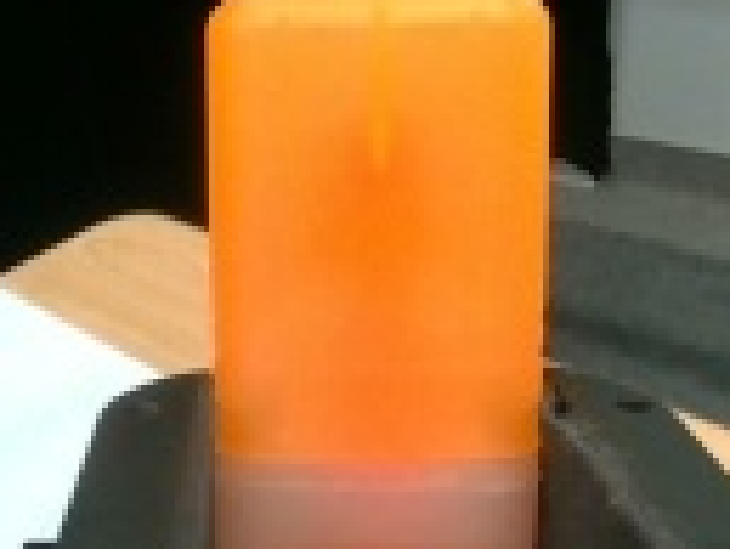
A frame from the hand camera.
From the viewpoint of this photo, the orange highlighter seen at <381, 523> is 8.7 centimetres away.
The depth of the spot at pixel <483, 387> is 8.9 centimetres.
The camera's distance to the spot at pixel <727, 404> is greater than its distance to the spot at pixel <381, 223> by 129.0 centimetres.
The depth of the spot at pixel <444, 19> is 8.8 centimetres.
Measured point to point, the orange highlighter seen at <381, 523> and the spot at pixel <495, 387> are 1.3 centimetres apart.
